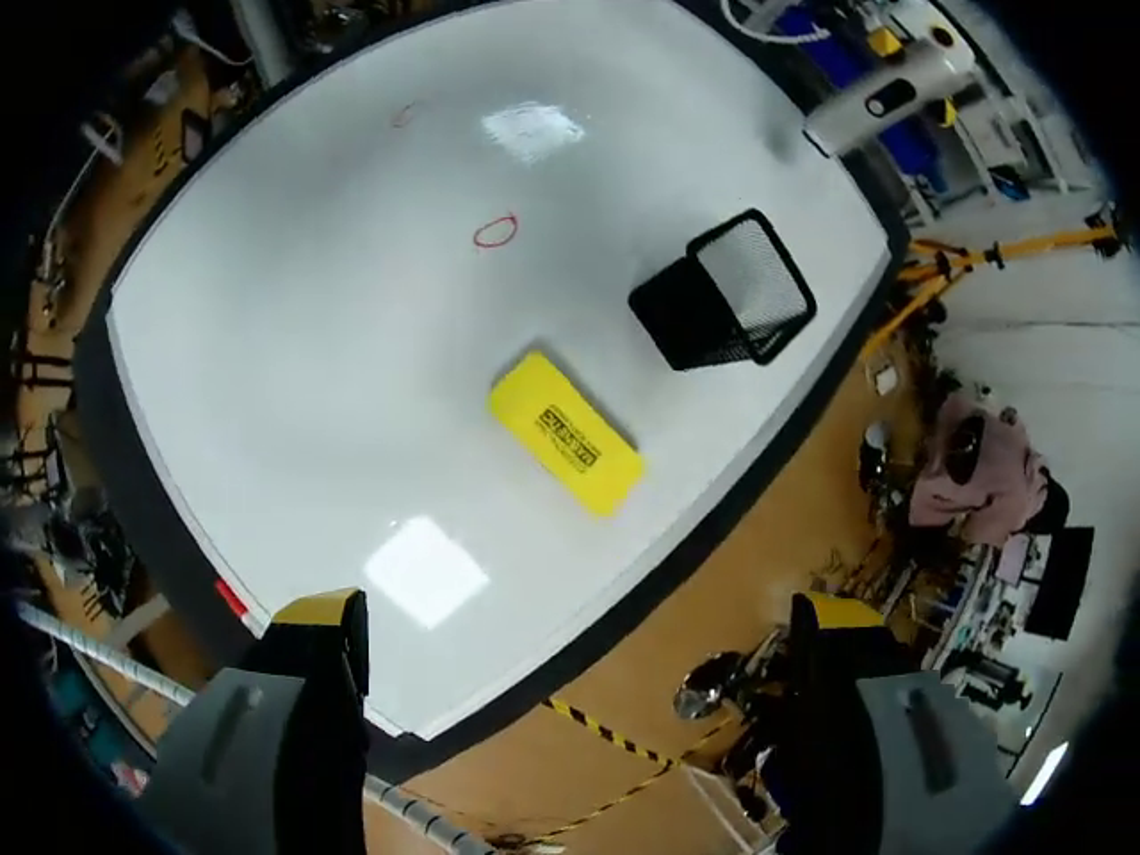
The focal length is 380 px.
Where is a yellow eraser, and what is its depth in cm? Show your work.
Pixel: (537, 401)
Edges: (507, 374), (626, 492)
Size in the image = sqrt((626 - 507)**2 + (492 - 374)**2) = 168 px
Real size ~ 10.9 cm
Depth = focal length * real size / size in the image = 380 * 10.9 / 168 = 24.7 cm
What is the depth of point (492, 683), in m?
0.26
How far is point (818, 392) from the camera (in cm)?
32.6
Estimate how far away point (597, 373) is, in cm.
26.6
